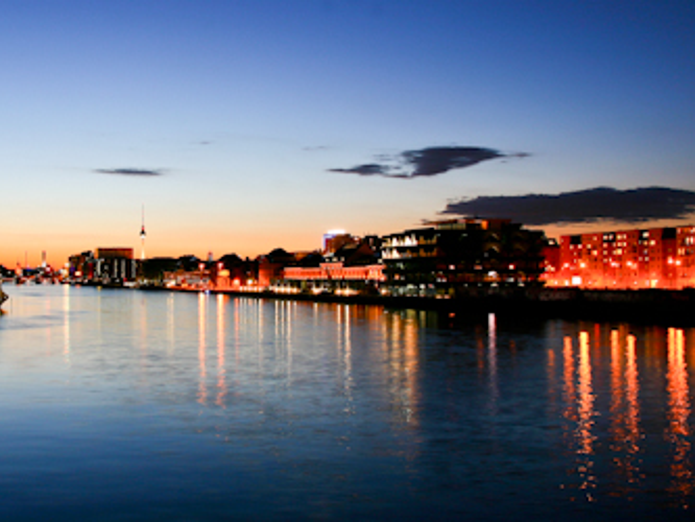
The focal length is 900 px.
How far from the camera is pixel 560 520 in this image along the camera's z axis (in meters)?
15.9

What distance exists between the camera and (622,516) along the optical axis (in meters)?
16.4

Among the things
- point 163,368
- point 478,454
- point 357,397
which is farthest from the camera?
point 163,368

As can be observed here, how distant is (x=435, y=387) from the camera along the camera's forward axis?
120 feet

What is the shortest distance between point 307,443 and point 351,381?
15.8 meters

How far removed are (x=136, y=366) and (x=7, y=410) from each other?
53.6 ft

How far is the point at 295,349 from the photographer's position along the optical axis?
5730 cm

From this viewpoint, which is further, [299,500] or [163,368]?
[163,368]

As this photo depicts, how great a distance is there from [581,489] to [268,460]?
664 cm

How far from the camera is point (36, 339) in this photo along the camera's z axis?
208ft

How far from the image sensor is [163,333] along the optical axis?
7555cm

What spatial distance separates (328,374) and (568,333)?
43.0m

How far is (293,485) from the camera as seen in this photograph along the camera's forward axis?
17.9 meters

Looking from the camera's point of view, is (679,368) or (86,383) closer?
(86,383)

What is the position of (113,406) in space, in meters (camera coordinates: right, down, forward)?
(-7.68, 4.80, 28.84)

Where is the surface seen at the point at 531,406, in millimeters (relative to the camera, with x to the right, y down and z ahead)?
(6083, 4880, 31265)

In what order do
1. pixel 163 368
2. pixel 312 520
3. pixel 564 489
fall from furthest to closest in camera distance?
pixel 163 368 → pixel 564 489 → pixel 312 520

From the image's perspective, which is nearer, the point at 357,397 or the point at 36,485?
the point at 36,485

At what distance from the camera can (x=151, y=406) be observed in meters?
29.2

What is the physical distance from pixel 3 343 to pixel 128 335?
14.6 metres

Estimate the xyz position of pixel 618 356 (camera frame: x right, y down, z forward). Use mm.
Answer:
(15564, 5527, 54769)

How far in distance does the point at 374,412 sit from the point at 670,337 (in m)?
51.5

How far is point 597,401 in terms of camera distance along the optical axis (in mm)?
32803
